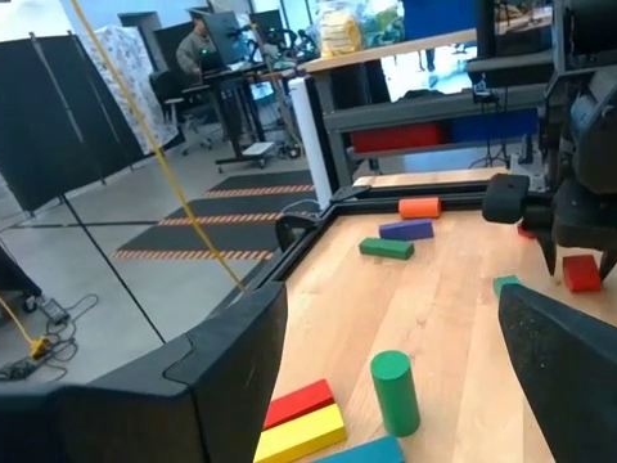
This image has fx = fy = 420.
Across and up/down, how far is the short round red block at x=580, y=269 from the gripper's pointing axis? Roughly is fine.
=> 0.22 m right, then 0.12 m down
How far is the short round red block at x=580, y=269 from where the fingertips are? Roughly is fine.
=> 0.39 m
